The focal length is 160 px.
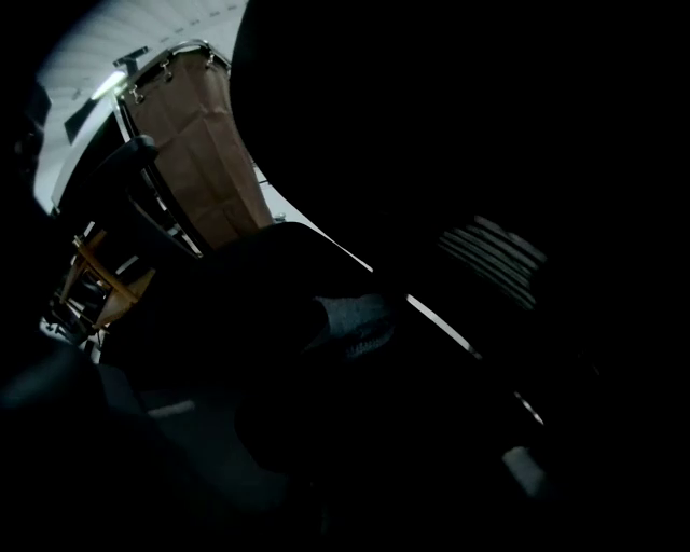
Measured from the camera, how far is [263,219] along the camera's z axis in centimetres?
69.4

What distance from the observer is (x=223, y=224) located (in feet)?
1.84

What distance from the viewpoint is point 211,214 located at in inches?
20.06

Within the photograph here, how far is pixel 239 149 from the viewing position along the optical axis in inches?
18.52

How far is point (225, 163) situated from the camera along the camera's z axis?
41.2cm

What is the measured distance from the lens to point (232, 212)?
54.1 cm

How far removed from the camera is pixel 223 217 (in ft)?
1.77

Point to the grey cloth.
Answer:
(350, 325)

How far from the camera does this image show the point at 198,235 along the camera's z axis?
1.731 ft

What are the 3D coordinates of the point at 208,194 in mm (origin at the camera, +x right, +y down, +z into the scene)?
(-507, -301, 458)
